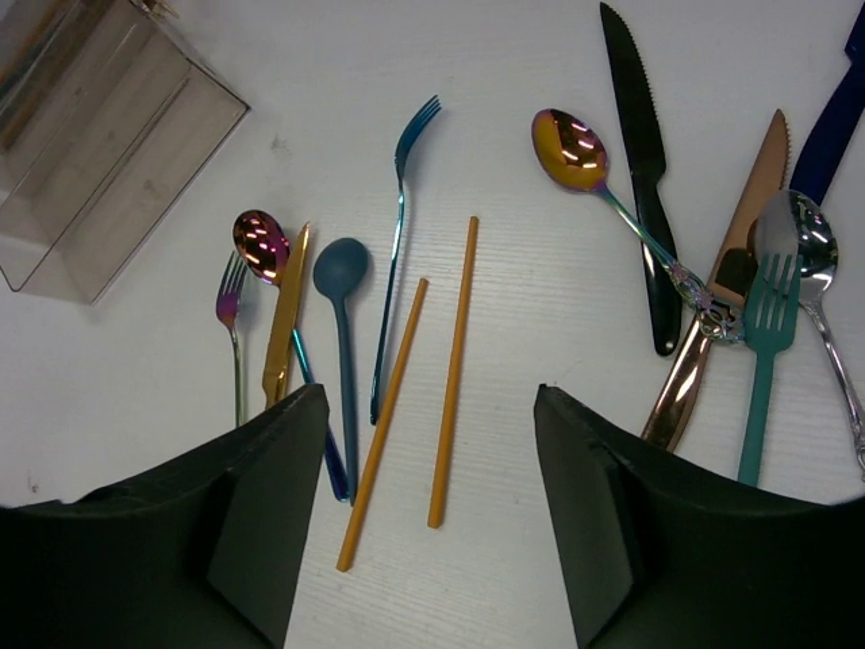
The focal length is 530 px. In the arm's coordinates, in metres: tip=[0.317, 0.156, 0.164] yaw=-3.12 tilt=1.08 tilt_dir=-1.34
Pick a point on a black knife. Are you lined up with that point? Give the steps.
Black knife: at (641, 131)
Going straight down, the gripper lands at: (539, 410)
Gap right in the image ≈ 0.065 m
Gap up in the image ≈ 0.153 m
Image right, in the arm's axes = (cos(yaw), sin(yaw)) = (cos(-3.12), sin(-3.12)) = (-1.000, -0.022)
Image up, in the arm's axes = (-sin(yaw), cos(yaw)) = (0.022, -1.000)
Move = gap right × image right + gap up × image up = 0.065 × (-1.000, -0.022) + 0.153 × (0.022, -1.000) = (-0.062, -0.154) m
Target = tip + move = (0.317, 0.156) + (-0.062, -0.154) = (0.255, 0.002) m
Distance to move = √((-0.062)² + (-0.154)²) = 0.166 m
Lined up (within 0.02 m)? 0.166 ≥ 0.02, so no
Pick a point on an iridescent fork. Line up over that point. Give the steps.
Iridescent fork: at (235, 269)
Going straight down, the gripper lands at: (539, 410)
Gap right in the image ≈ -0.215 m
Gap up in the image ≈ 0.104 m
Image right, in the arm's axes = (cos(yaw), sin(yaw)) = (cos(-3.12), sin(-3.12)) = (-1.000, -0.022)
Image up, in the arm's axes = (-sin(yaw), cos(yaw)) = (0.022, -1.000)
Move = gap right × image right + gap up × image up = -0.215 × (-1.000, -0.022) + 0.104 × (0.022, -1.000) = (0.217, -0.099) m
Target = tip + move = (0.317, 0.156) + (0.217, -0.099) = (0.534, 0.057) m
Distance to move = √(0.217² + (-0.099)²) = 0.239 m
Lined up already (within 0.02 m)? 0.239 ≥ 0.02, so no
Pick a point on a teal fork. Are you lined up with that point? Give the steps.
Teal fork: at (773, 296)
Going straight down, the gripper lands at: (539, 410)
Gap right in the image ≈ 0.118 m
Gap up in the image ≈ 0.052 m
Image right, in the arm's axes = (cos(yaw), sin(yaw)) = (cos(-3.12), sin(-3.12)) = (-1.000, -0.022)
Image up, in the arm's axes = (-sin(yaw), cos(yaw)) = (0.022, -1.000)
Move = gap right × image right + gap up × image up = 0.118 × (-1.000, -0.022) + 0.052 × (0.022, -1.000) = (-0.117, -0.055) m
Target = tip + move = (0.317, 0.156) + (-0.117, -0.055) = (0.200, 0.101) m
Distance to move = √((-0.117)² + (-0.055)²) = 0.129 m
Lined up (within 0.02 m)? 0.129 ≥ 0.02, so no
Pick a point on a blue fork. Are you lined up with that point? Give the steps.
Blue fork: at (430, 108)
Going straight down, the gripper lands at: (539, 410)
Gap right in the image ≈ -0.060 m
Gap up in the image ≈ 0.194 m
Image right, in the arm's axes = (cos(yaw), sin(yaw)) = (cos(-3.12), sin(-3.12)) = (-1.000, -0.022)
Image up, in the arm's axes = (-sin(yaw), cos(yaw)) = (0.022, -1.000)
Move = gap right × image right + gap up × image up = -0.060 × (-1.000, -0.022) + 0.194 × (0.022, -1.000) = (0.064, -0.193) m
Target = tip + move = (0.317, 0.156) + (0.064, -0.193) = (0.381, -0.037) m
Distance to move = √(0.064² + (-0.193)²) = 0.203 m
Lined up (within 0.02 m)? 0.203 ≥ 0.02, so no
